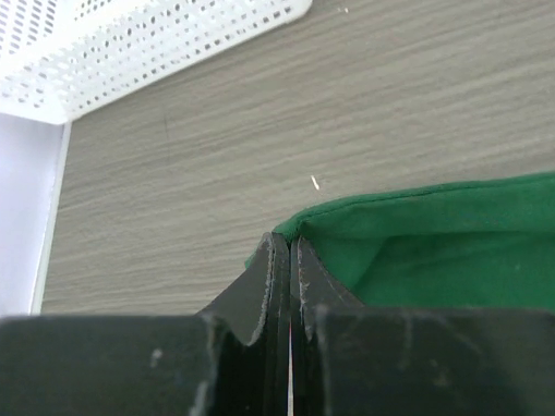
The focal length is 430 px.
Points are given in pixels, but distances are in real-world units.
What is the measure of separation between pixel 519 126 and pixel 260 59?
20.2 centimetres

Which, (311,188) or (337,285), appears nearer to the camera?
(337,285)

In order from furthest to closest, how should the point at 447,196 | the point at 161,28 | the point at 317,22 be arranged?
1. the point at 317,22
2. the point at 161,28
3. the point at 447,196

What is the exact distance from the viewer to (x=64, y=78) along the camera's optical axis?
0.346 meters

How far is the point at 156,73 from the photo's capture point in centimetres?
36.8

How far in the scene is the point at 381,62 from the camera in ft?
0.978

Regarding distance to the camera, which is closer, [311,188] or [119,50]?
[311,188]

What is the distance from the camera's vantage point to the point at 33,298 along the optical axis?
1.204 ft

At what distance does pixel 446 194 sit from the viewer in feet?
0.736

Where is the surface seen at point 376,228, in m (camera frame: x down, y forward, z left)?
(0.011, 0.237, -0.055)

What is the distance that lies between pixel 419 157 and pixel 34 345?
10.13 inches

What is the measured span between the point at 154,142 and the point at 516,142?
0.274 m

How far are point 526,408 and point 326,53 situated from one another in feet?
1.049

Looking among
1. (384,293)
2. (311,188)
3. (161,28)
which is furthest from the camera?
(161,28)

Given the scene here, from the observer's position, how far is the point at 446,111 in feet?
0.872

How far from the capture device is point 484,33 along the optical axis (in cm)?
27.2

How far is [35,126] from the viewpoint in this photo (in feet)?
1.415

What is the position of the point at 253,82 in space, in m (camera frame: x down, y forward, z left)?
(-0.101, 0.342, 0.019)

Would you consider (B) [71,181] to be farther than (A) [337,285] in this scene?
Yes

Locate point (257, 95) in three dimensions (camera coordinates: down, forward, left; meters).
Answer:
(-0.089, 0.335, 0.015)

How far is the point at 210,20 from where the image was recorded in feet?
1.037

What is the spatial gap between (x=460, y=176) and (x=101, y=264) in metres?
0.274

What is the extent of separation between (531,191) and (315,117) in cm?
15.1
